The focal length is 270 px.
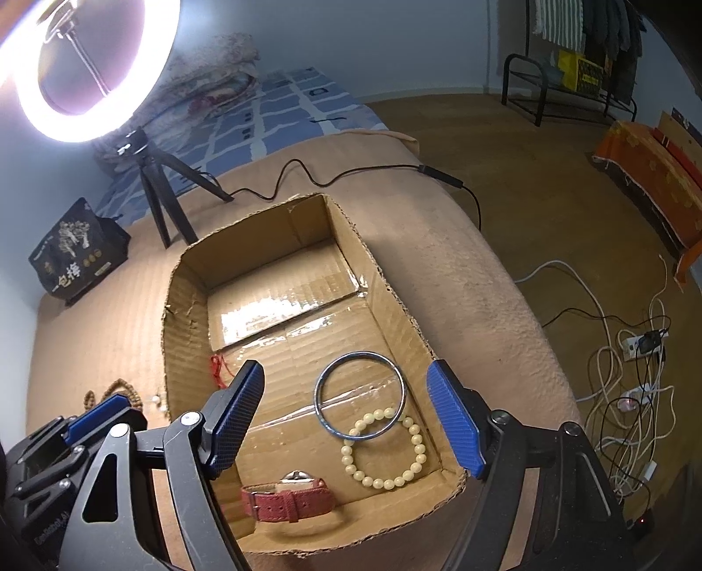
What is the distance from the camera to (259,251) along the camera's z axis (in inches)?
10.49

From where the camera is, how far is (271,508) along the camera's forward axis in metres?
0.111

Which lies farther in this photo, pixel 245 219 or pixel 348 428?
pixel 245 219

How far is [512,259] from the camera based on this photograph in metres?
0.610

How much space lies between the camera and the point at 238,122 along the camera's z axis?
25.55 inches

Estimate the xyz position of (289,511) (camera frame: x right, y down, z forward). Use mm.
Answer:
(-31, 121, 111)

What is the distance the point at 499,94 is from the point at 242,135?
5.928 ft

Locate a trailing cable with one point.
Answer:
(351, 171)

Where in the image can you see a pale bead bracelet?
[384,448]

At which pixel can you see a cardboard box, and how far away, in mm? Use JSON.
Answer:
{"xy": [395, 316], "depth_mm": 177}

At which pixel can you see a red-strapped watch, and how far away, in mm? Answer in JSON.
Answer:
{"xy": [287, 499], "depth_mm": 115}

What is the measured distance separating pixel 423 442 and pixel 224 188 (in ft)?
1.488

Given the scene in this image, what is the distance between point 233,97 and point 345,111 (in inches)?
21.88

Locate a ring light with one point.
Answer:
(87, 66)

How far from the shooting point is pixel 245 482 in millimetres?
167

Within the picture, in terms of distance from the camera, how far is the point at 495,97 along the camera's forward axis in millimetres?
1240

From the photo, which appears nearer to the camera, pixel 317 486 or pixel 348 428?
pixel 317 486

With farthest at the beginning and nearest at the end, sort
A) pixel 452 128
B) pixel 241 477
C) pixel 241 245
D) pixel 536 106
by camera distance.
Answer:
pixel 536 106, pixel 452 128, pixel 241 245, pixel 241 477

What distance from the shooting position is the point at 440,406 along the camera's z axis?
9.3 centimetres

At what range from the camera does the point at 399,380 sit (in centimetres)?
19.4

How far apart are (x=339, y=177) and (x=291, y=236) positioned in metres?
0.144

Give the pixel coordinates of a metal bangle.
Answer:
(360, 395)

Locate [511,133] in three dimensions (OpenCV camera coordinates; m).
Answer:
(0.812, -0.775, 0.966)
